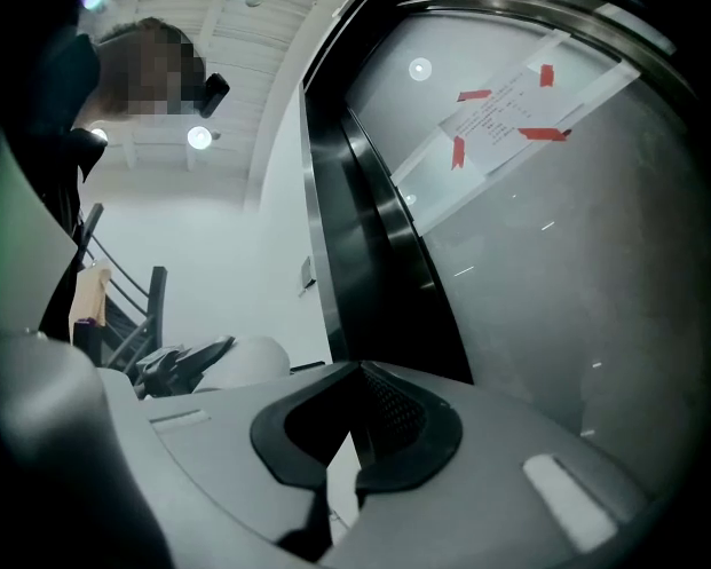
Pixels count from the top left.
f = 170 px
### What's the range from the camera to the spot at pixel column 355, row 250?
41.8 cm

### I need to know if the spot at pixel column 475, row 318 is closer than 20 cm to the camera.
No

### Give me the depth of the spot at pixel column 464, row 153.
30.3 cm

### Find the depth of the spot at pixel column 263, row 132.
278.4 cm

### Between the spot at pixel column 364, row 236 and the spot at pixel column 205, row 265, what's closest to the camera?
The spot at pixel column 364, row 236

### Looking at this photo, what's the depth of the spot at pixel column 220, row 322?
232.4 cm

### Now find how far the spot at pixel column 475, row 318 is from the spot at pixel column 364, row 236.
33.7 cm

